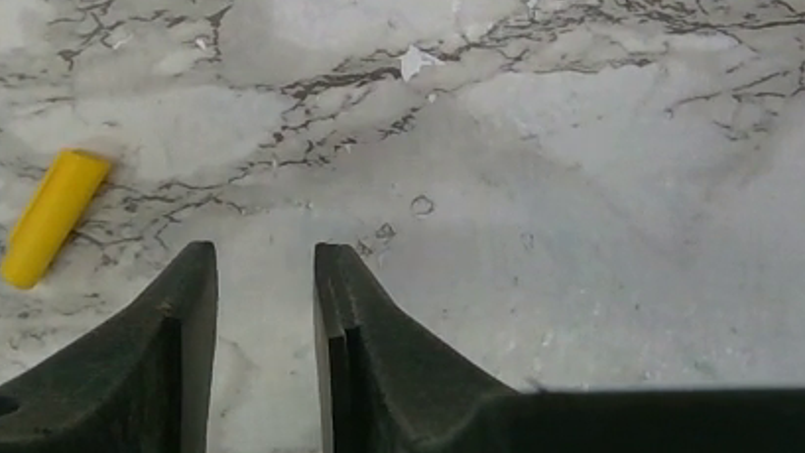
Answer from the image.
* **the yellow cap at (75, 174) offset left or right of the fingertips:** left 0.051 m
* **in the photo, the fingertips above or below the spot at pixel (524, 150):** below
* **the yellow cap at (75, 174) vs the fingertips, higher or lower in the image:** higher
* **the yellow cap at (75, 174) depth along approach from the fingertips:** 0.047 m
